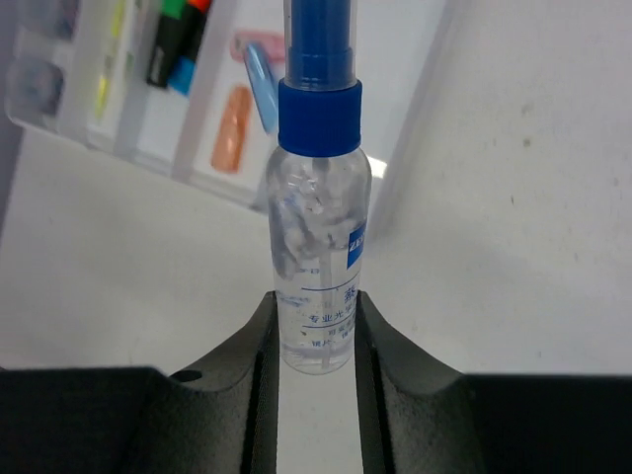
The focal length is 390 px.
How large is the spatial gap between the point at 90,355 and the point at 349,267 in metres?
0.490

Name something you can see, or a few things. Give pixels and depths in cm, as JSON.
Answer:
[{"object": "glue bottle", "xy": [318, 217], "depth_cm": 11.2}]

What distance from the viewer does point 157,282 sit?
442 mm

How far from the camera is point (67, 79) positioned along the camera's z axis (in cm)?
41.8

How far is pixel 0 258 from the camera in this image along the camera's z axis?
1.732 feet

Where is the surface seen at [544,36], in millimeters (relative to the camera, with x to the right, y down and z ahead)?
(175, -164, 304)

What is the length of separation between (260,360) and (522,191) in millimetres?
299

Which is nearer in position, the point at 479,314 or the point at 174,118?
the point at 479,314

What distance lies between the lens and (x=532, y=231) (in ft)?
1.035

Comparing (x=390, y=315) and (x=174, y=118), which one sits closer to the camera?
(x=390, y=315)

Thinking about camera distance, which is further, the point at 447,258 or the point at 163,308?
the point at 163,308

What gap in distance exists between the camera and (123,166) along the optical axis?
0.448 m

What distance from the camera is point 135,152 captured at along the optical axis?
43.3 centimetres

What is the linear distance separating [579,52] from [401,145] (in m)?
0.150

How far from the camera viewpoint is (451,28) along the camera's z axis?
0.325 metres

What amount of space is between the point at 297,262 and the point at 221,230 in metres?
0.309

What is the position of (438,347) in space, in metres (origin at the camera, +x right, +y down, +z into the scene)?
(0.103, 0.093, 0.345)

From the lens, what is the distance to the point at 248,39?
0.380 meters
